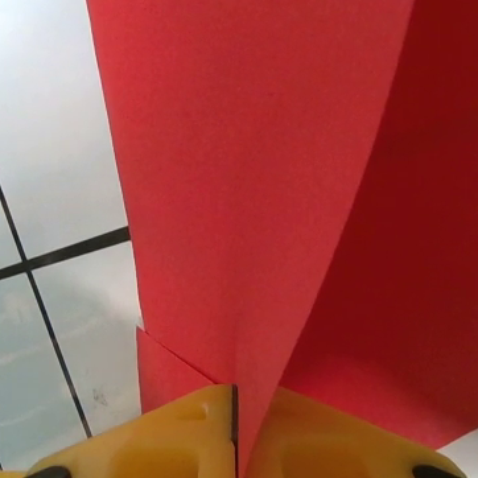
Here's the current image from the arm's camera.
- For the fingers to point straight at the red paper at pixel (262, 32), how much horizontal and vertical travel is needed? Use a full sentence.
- Getting the TCP in line with the red paper at pixel (262, 32) takes 0.4 centimetres right and 6.0 centimetres up.
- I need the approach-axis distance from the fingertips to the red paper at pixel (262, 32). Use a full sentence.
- To be level with the red paper at pixel (262, 32), the gripper must still advance 3.4 centimetres.
